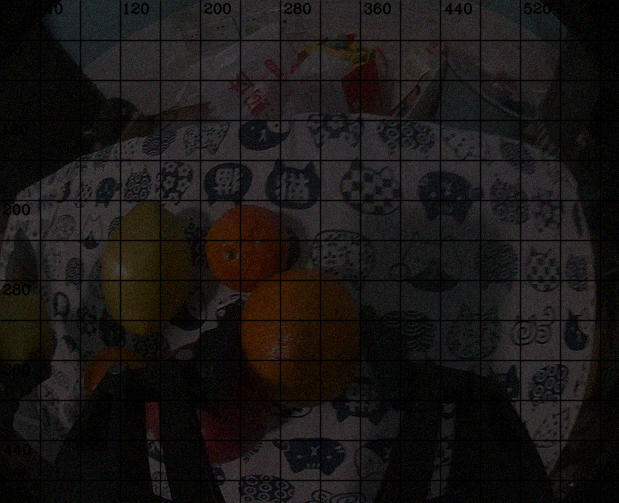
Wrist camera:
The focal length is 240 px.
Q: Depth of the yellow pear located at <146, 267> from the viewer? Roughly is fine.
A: 108 mm
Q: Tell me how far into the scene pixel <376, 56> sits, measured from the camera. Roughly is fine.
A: 347 mm
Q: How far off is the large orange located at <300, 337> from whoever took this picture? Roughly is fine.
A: 83 mm
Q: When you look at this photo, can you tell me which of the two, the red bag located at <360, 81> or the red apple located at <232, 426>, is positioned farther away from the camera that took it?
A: the red bag
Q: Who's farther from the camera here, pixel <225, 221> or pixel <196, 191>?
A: pixel <196, 191>
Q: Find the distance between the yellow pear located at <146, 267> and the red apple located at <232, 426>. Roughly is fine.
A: 90 mm
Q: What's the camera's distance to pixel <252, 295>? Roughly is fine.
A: 101 mm
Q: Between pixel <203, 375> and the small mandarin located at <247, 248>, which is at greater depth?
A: the small mandarin located at <247, 248>
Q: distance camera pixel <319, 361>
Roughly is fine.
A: 82 mm
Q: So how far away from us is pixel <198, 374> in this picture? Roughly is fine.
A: 69 mm
